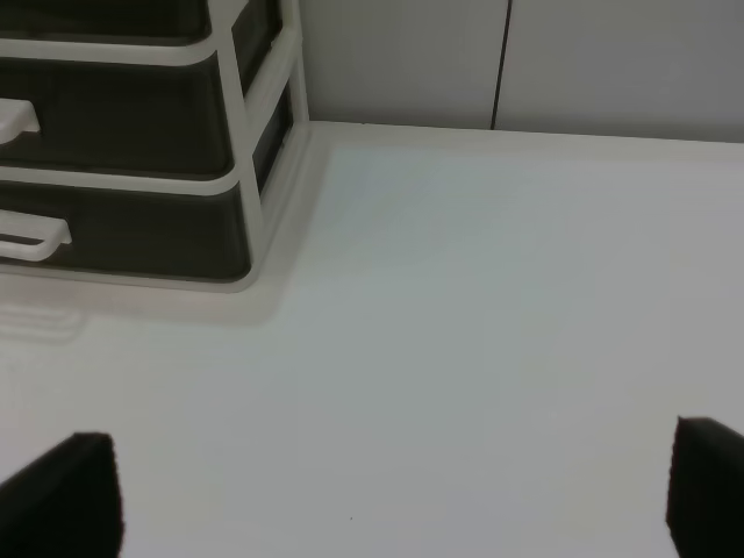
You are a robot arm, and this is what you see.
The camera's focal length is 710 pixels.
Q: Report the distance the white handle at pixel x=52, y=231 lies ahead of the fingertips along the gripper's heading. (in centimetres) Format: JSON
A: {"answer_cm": 34.0}
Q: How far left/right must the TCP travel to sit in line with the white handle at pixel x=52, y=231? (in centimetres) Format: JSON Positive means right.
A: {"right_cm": -19.8}
